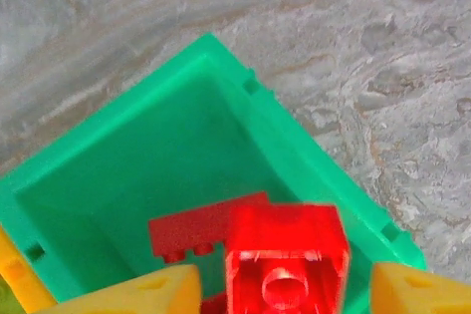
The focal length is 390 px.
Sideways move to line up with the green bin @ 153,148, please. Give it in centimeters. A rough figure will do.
Left: 7 centimeters
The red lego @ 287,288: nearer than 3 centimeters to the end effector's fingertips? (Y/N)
Y
